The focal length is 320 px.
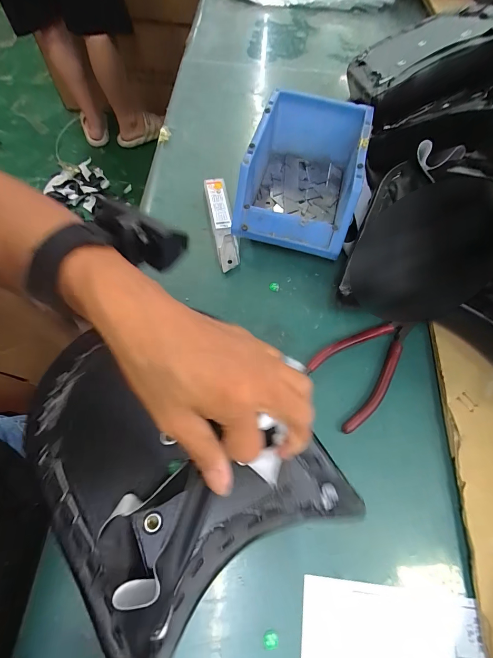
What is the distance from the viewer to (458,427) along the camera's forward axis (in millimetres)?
277

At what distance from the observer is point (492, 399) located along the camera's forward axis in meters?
0.29

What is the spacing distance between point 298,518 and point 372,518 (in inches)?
3.15

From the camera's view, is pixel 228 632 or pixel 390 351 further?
pixel 390 351

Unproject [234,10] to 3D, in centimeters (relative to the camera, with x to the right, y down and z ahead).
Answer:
(-2.1, -56.6, 57.1)

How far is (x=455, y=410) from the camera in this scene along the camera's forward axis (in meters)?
0.28

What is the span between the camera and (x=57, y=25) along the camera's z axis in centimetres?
102.3

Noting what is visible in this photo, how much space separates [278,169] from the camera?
16.32 inches

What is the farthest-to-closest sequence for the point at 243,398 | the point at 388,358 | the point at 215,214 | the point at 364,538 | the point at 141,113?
the point at 141,113, the point at 215,214, the point at 388,358, the point at 364,538, the point at 243,398

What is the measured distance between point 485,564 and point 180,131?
1.803 ft

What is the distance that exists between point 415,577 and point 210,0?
2.905ft

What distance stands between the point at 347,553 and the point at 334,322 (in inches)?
7.73

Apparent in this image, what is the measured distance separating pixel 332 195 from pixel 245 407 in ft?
1.05

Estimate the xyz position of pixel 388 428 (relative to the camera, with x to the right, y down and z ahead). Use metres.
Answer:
(0.125, 0.088, 0.282)

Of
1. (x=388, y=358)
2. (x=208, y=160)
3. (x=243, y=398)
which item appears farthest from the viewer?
(x=208, y=160)

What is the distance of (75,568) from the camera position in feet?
0.64

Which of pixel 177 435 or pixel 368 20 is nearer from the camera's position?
pixel 177 435

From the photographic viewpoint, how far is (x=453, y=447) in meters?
0.27

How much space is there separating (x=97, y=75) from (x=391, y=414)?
1.47 metres

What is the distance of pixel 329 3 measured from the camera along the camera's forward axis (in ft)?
2.05

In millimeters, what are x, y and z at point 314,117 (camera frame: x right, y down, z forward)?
(79, -247, 376)

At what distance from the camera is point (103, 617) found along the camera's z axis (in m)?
0.19

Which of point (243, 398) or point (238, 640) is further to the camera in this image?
point (238, 640)
